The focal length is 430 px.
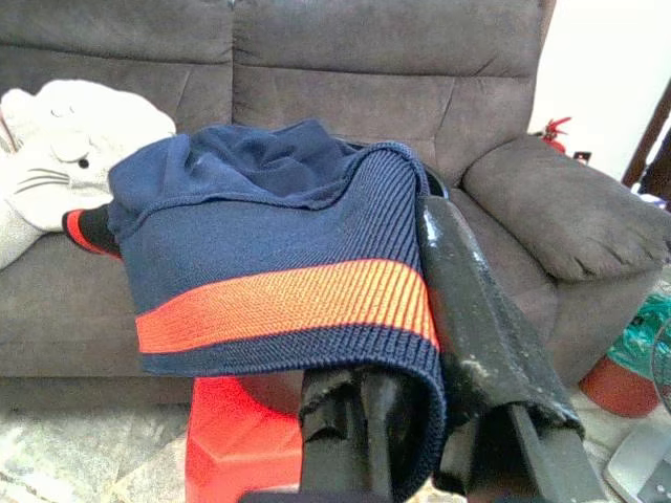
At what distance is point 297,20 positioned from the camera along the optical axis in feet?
3.590

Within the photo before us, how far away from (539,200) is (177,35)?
0.955 m

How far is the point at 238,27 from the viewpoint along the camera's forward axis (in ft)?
3.621

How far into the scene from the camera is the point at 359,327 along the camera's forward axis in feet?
0.199

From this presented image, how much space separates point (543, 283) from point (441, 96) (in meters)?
0.583

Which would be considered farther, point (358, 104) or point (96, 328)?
point (358, 104)

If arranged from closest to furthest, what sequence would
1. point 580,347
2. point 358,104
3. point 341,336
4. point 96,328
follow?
1. point 341,336
2. point 96,328
3. point 580,347
4. point 358,104

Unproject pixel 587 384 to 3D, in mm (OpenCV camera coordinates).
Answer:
(645, 353, 1091)

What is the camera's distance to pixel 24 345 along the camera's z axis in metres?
0.756

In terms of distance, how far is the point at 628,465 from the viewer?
931 millimetres

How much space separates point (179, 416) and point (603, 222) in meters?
1.015

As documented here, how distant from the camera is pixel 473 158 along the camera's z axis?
3.938 feet

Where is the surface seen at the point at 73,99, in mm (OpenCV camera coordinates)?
(-545, -306, 884)

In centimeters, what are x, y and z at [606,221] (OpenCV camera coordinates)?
(53.0, -4.9, 83.3)

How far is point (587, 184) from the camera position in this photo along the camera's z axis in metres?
0.934

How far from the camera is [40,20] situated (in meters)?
1.013

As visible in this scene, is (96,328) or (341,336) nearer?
(341,336)

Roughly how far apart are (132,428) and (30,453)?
0.195 metres

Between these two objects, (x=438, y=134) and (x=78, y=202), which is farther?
(x=438, y=134)

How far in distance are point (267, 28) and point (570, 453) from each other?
3.963ft

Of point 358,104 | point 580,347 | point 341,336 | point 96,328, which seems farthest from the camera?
point 358,104

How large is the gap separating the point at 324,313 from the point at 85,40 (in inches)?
49.41

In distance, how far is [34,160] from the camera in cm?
77.3
